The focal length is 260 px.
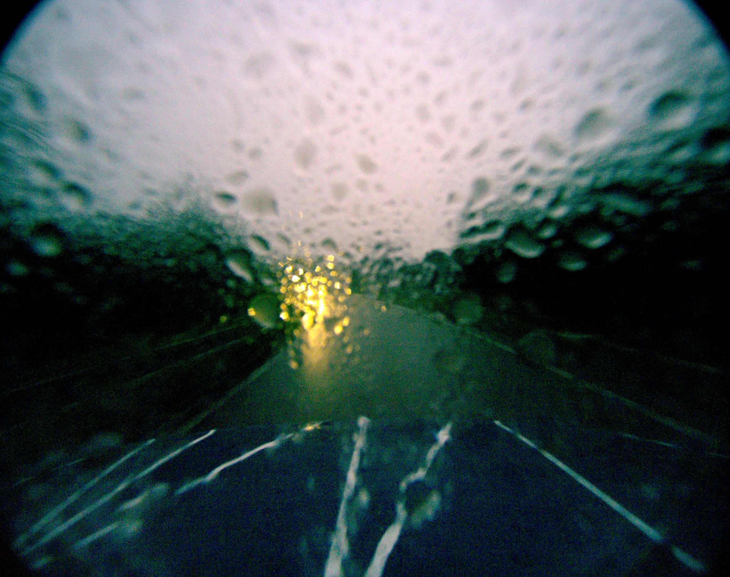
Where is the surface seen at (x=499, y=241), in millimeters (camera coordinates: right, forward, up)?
(11136, 21467, 4142)

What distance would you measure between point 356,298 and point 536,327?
72.7 ft

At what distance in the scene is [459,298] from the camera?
74.6ft

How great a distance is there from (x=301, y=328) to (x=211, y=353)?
6012 millimetres

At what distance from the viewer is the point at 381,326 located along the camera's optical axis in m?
11.9

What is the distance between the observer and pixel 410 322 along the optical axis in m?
12.7

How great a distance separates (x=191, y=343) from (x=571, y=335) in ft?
42.1

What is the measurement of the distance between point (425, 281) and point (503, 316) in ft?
197

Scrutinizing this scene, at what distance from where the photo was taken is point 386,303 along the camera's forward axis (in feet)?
80.4

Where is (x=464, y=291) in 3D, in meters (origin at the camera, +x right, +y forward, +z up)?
(9.44, 24.57, 0.02)

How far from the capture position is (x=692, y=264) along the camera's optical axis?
310 inches

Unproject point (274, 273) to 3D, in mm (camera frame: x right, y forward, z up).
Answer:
(-12628, 35030, 2427)

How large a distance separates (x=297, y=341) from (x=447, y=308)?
15.6 m

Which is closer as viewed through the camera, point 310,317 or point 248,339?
point 248,339

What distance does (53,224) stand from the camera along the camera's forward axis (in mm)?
37318

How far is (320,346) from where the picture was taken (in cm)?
755

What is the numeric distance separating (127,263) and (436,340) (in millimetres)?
17174

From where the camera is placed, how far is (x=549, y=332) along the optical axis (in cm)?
1069

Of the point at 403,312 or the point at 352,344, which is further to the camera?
the point at 403,312

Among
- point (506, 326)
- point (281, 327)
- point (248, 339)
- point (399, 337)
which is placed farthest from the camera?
point (506, 326)

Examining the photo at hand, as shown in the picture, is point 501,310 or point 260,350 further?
point 501,310

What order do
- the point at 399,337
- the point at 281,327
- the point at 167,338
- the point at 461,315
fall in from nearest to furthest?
the point at 399,337
the point at 281,327
the point at 167,338
the point at 461,315

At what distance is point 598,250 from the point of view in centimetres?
1083
